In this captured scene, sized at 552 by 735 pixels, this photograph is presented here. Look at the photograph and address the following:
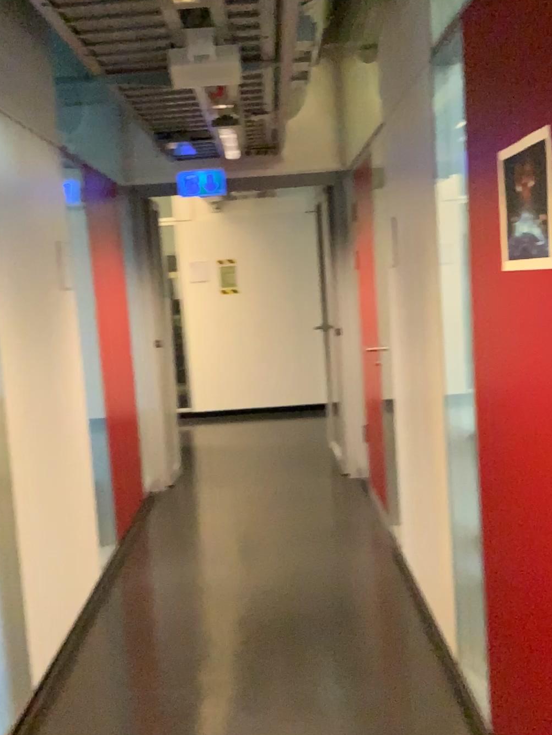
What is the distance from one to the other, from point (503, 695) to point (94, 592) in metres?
2.53

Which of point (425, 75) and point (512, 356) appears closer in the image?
point (512, 356)

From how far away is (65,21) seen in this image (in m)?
2.78

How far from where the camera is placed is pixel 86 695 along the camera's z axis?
126 inches

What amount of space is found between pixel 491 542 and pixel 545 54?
4.01 feet

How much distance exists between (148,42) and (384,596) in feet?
8.32

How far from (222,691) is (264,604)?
0.84 metres

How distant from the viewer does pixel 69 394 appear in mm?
4303

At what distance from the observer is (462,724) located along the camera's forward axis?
2813mm

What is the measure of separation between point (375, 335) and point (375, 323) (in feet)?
0.24

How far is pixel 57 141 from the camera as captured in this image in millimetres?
4188

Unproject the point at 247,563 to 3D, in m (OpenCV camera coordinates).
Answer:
(-0.15, 1.02, 4.57)

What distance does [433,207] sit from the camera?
296 centimetres

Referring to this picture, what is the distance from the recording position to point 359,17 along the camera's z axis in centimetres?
360

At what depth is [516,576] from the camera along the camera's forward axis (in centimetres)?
210

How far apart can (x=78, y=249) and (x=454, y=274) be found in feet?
8.40

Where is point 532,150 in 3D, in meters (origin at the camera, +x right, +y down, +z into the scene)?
(0.51, -0.43, 1.76)

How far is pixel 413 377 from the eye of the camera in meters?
3.36

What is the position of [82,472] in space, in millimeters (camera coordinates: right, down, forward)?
(-960, 521, 4359)
